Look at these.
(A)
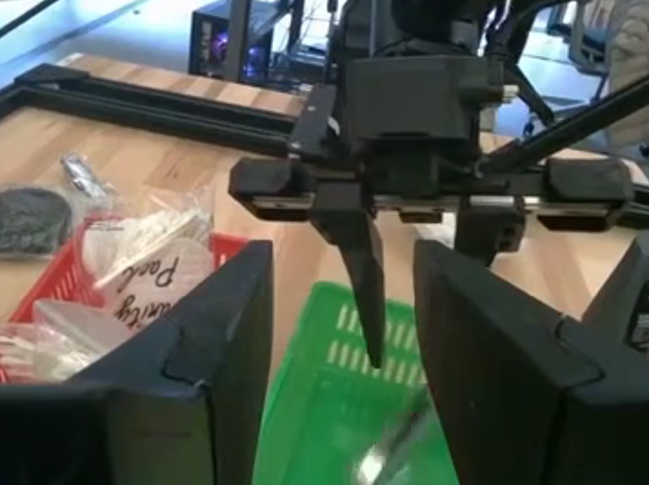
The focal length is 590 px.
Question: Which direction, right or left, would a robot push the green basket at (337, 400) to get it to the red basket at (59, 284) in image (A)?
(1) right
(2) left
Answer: 2

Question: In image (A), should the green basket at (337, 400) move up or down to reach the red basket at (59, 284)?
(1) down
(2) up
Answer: 2

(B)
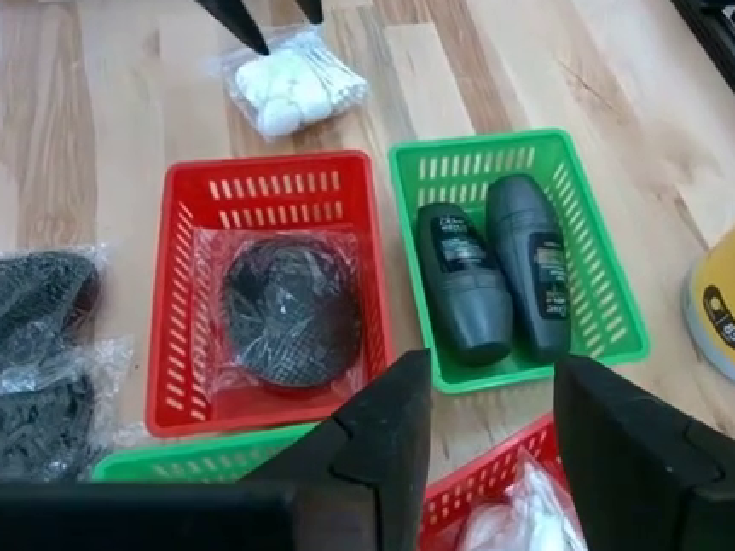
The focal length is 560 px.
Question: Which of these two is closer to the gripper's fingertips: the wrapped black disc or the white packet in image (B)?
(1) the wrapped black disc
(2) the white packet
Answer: 2

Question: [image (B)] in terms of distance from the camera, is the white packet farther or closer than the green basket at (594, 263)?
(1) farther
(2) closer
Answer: 2

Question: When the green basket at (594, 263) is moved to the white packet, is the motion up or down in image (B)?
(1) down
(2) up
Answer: 1

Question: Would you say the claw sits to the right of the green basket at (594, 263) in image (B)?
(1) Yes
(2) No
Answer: 2

